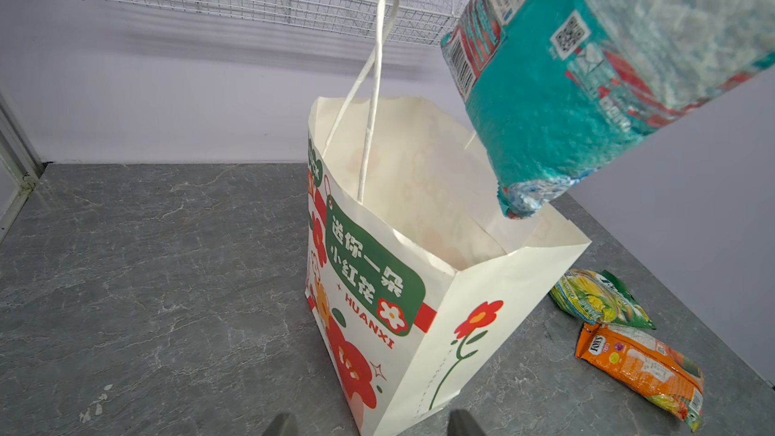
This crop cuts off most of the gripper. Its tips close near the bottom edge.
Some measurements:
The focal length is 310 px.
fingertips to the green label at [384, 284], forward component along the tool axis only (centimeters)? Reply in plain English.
10.8 centimeters from the fingertips.
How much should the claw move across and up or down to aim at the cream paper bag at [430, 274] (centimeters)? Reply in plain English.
Jog 3.6 centimeters to the right and 0.4 centimeters up.
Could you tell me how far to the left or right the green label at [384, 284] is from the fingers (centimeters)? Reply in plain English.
Estimate: 1.3 centimeters to the right.
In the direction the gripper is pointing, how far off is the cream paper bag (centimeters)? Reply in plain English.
Close to 8.2 centimeters.
